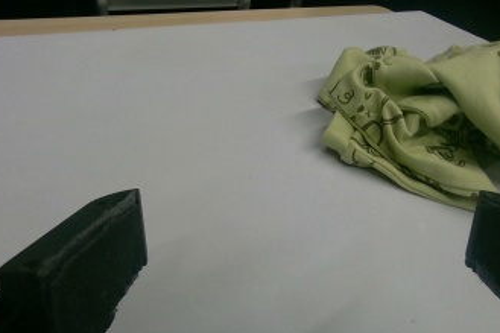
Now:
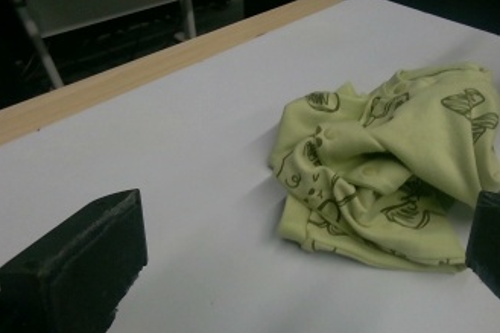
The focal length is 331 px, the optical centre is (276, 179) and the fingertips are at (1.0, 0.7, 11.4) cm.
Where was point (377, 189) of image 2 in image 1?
[425, 114]
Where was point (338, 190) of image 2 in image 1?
[386, 110]
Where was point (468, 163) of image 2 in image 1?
out of view
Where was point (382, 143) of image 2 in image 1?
[436, 75]
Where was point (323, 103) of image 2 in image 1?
[380, 53]
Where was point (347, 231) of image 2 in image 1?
[385, 155]
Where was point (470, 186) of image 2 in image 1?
out of view
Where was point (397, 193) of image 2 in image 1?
[438, 137]
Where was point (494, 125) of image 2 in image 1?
out of view
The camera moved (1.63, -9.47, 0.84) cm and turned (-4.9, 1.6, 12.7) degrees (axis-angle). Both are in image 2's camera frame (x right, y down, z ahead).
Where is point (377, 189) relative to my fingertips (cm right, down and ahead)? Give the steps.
Match in image 1: (425, 114)
Lens distortion: small
With the camera's turn undone = (425, 114) rotated by (4.9, -1.6, -12.7) degrees = (396, 54)
Disparity in y = 54 - 189 = -135 px
Pixels from centre = 54 - 179 = -125 px
Depth = (focal length * move down - pixels from centre * move ahead) / disparity = (331 * (-9.47) - (-125) * 0.84) / (-135) = (-3134.57 - (-105)) / (-135) = -3029.57 / (-135) = 22.4 cm
Right of the camera = (x - centre x) * depth / focal length = (377 - 276) * 22.4 / 331 = 6.8 cm
Down from the camera = (y - centre y) * depth / focal length = (189 - 179) * 22.4 / 331 = 0.7 cm
From the fingertips = (right, down, depth) - fingertips = (6.8, 0.7, 22.4) - (1.0, 0.7, 11.4) = (5.8, 0.0, 11.0) cm
Would the fingertips close on that exact spot? no
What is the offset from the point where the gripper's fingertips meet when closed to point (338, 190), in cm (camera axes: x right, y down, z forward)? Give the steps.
Match in image 1: (386, 110)
Lens distortion: small
With the camera's turn undone = (386, 110) rotated by (4.9, -1.6, -12.7) degrees = (357, 59)
Disparity in y = 59 - 190 = -131 px
Pixels from centre = 59 - 179 = -120 px
Depth = (focal length * move down - pixels from centre * move ahead) / disparity = (331 * (-9.47) - (-120) * 0.84) / (-131) = (-3134.57 - (-100.8)) / (-131) = -3033.77 / (-131) = 23.2 cm
Right of the camera = (x - centre x) * depth / focal length = (338 - 276) * 23.2 / 331 = 4.3 cm
Down from the camera = (y - centre y) * depth / focal length = (190 - 179) * 23.2 / 331 = 0.8 cm
From the fingertips = (right, down, depth) - fingertips = (4.3, 0.8, 23.2) - (1.0, 0.7, 11.4) = (3.3, 0.1, 11.8) cm
Would the fingertips close on that exact spot? no
